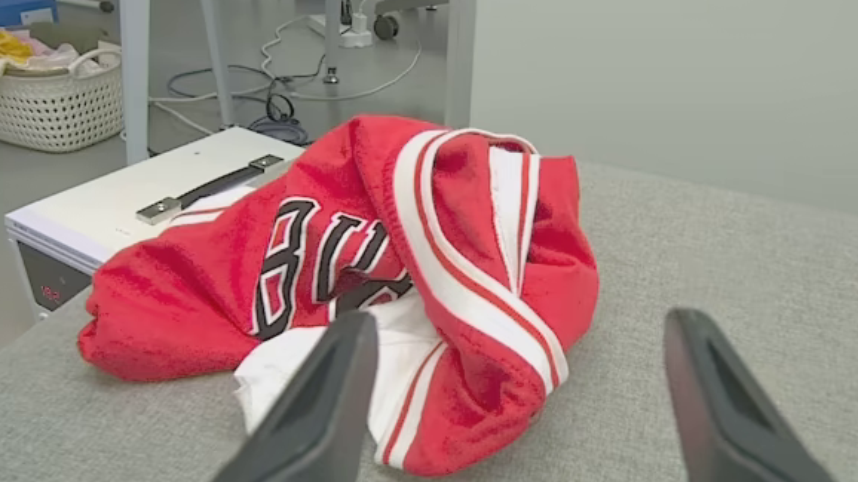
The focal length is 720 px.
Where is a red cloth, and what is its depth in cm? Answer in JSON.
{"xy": [394, 208], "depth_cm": 29.8}
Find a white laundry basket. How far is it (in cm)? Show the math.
Pixel: (45, 111)
Opposite edges: (35, 73), (50, 151)
Apparent size = √((50 − 35)² + (151 − 73)²) = 79 px
True size ≈ 13.5 cm
Distance from the camera = focal length × true size ÷ apparent size = 720 × 13.5 ÷ 79 = 123.0 cm
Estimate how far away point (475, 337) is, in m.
0.237
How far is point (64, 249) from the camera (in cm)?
73.6
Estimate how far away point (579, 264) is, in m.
0.293
